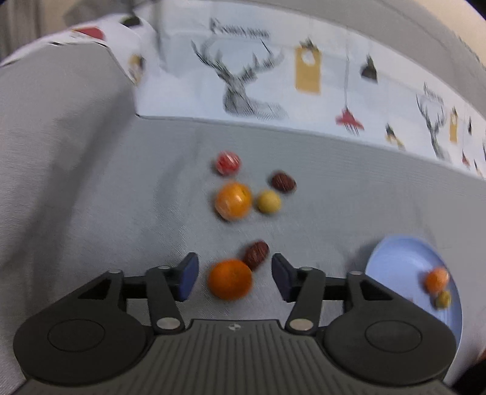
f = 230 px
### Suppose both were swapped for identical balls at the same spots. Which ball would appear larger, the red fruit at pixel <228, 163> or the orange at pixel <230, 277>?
the orange

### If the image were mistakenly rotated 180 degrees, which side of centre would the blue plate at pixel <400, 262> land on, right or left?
left

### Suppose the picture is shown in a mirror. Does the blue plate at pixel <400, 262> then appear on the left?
yes

